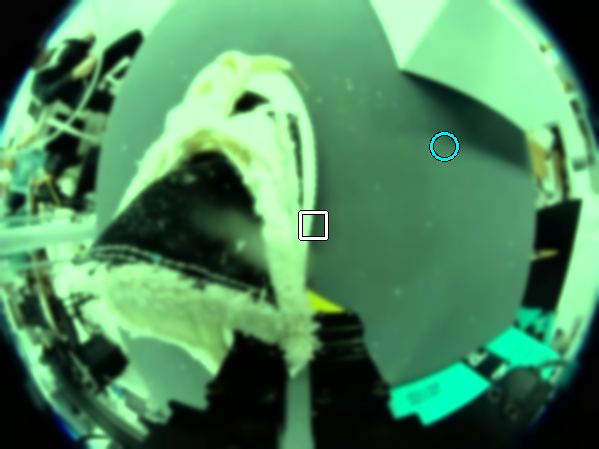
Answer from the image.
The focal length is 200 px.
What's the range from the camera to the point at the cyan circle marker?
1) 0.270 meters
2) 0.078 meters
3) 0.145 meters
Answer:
3) 0.145 meters
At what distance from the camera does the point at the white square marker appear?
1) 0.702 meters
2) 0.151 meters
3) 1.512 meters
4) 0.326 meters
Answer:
2) 0.151 meters
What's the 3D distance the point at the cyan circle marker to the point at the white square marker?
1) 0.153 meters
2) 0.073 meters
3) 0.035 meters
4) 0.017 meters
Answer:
1) 0.153 meters
